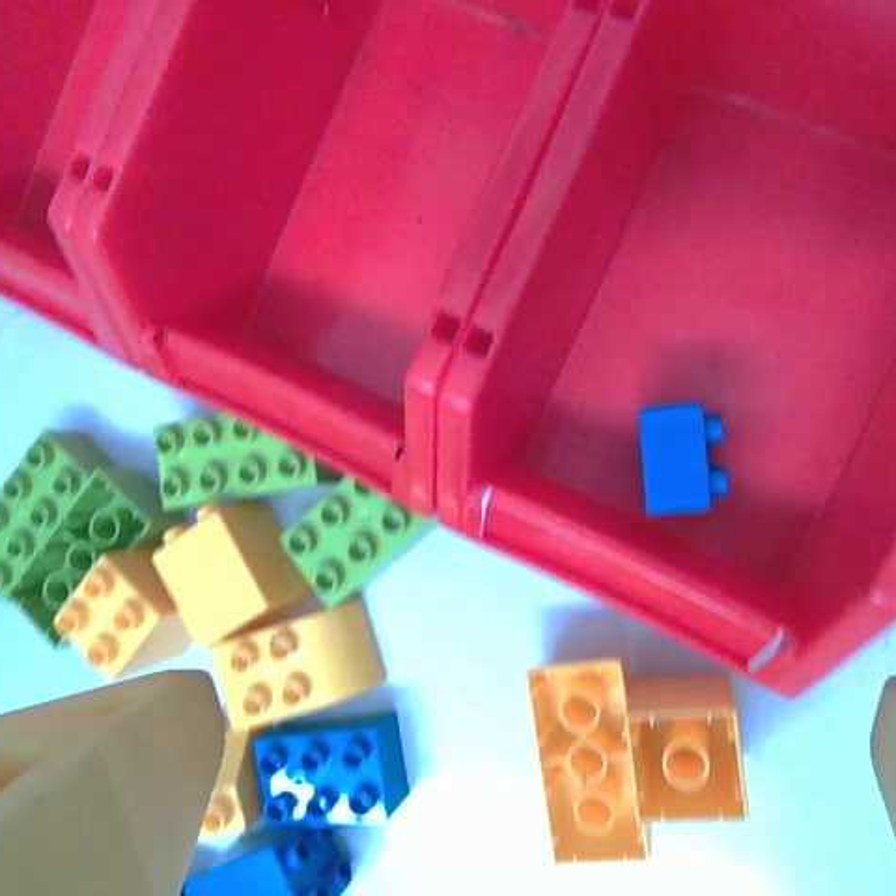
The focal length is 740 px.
Of the orange brick near [585, 747] and the orange-yellow brick near [120, 615], the object with the smaller distance to the gripper's fingertips is the orange brick.
If the robot picked up the blue brick near [327, 773], it would carry it to the orange-yellow brick near [120, 615] by moving it to the left in the frame.
The sideways direction that takes the gripper away from the yellow lego near [228, 574] is right.
